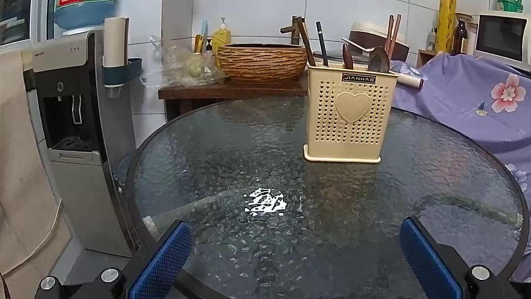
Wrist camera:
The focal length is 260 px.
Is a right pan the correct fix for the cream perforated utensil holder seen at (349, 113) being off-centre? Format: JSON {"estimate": "yes"}
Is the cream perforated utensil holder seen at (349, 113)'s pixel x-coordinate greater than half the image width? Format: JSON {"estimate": "yes"}
